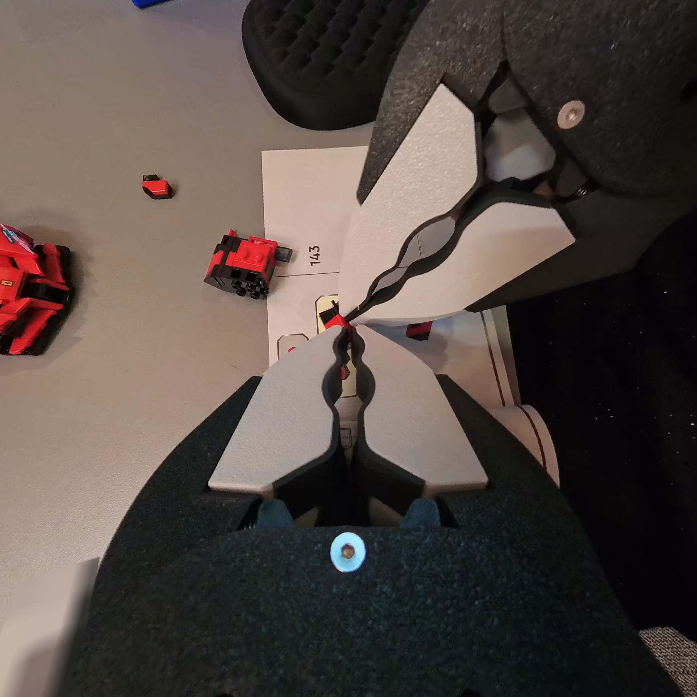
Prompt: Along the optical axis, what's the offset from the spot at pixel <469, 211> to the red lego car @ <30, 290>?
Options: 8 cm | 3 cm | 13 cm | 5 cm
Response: 5 cm

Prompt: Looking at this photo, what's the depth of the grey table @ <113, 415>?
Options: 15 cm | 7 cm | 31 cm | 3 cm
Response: 15 cm

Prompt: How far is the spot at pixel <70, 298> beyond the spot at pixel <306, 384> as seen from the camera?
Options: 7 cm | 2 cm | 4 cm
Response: 7 cm

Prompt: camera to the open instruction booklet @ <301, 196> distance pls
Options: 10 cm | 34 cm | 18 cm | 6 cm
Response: 18 cm

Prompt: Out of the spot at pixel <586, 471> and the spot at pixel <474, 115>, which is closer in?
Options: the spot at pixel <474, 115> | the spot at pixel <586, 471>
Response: the spot at pixel <474, 115>

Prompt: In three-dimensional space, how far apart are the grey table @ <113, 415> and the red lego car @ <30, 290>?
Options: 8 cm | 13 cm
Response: 8 cm

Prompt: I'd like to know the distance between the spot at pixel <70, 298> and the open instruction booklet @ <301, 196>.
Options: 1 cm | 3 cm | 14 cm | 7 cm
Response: 14 cm

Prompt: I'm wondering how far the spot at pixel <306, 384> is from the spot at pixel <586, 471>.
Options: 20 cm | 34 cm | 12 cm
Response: 20 cm

